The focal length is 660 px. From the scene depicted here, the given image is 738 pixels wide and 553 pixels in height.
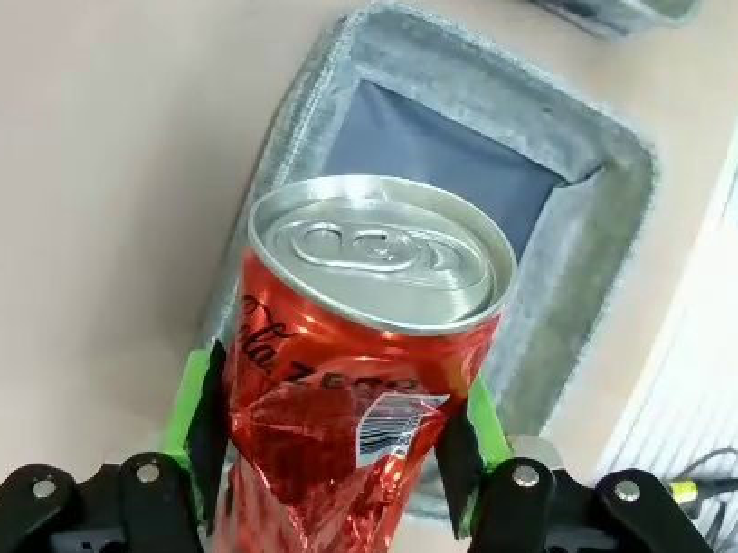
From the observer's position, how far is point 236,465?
0.137 meters

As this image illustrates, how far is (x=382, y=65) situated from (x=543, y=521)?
342 mm

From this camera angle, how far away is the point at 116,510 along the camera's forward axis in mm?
99

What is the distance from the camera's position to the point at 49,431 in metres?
0.416

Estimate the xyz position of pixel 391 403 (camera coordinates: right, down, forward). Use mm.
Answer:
(4, 23, 118)

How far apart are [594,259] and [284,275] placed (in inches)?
14.95

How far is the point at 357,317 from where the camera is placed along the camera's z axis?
0.360ft

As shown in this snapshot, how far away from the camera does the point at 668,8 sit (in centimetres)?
36.9

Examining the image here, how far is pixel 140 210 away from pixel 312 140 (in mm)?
120

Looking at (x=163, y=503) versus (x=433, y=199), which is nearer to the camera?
(x=163, y=503)

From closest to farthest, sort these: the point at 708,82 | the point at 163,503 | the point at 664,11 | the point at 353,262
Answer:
the point at 163,503, the point at 353,262, the point at 664,11, the point at 708,82

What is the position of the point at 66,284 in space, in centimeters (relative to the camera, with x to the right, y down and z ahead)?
(-19.8, 0.8, 40.0)

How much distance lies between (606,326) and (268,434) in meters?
0.403

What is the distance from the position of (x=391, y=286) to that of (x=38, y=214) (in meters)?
0.350

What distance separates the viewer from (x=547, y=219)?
0.444 meters

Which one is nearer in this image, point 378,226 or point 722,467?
point 378,226

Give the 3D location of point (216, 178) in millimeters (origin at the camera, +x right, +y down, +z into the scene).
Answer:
(-96, -62, 405)

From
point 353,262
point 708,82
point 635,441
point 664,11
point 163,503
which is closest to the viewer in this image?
point 163,503

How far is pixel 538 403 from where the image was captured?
463mm

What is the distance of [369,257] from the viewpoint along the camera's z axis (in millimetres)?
121

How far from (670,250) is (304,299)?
1.441 ft

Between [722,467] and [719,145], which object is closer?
[719,145]

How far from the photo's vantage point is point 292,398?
0.119 m
